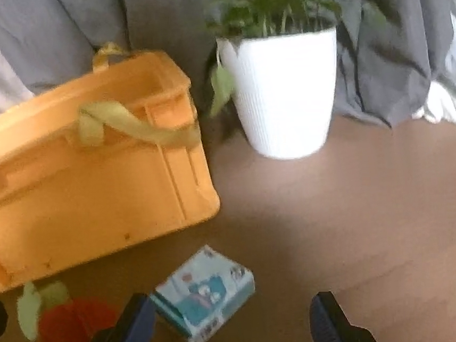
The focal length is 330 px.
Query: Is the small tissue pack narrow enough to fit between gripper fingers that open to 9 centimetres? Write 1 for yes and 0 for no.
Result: 1
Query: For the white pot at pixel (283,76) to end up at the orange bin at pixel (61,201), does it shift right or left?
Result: Left
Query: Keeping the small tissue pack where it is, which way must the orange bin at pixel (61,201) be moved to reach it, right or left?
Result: Right
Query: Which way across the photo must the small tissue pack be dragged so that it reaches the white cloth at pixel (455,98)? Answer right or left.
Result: Right
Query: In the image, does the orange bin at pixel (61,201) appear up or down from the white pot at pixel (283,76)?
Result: Down
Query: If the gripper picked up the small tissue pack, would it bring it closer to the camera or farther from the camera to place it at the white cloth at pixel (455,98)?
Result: Farther
